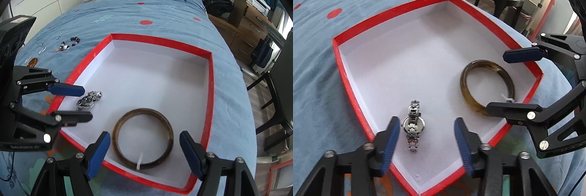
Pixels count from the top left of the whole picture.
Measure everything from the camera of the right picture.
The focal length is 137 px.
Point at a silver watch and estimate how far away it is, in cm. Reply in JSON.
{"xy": [413, 128], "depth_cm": 12.6}
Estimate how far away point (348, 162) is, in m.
0.06
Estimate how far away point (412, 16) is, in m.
0.20
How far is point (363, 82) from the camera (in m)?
0.16
